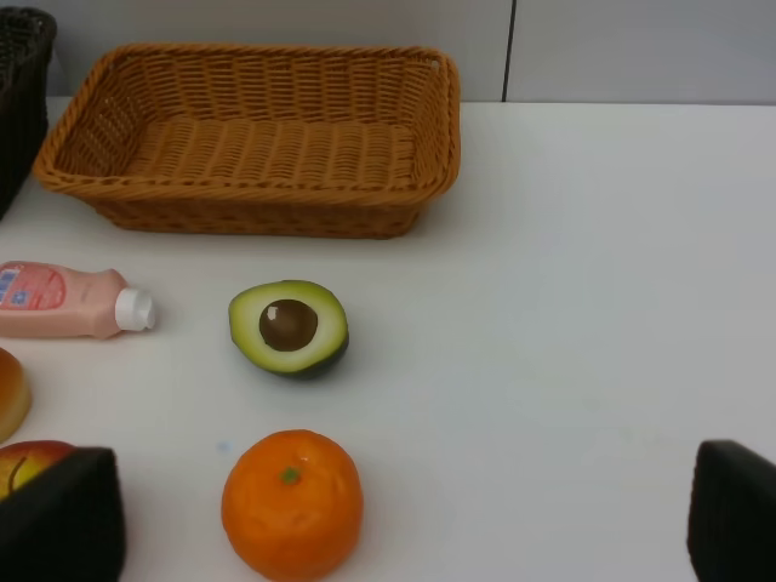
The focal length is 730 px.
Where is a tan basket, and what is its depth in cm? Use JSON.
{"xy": [243, 216], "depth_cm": 52.0}
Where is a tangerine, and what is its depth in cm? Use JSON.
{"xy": [291, 503], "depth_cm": 35.0}
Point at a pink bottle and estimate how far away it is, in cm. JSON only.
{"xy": [61, 300], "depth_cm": 47.5}
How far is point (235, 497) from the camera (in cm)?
36.1
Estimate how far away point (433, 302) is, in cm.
50.5
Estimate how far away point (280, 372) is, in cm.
43.5
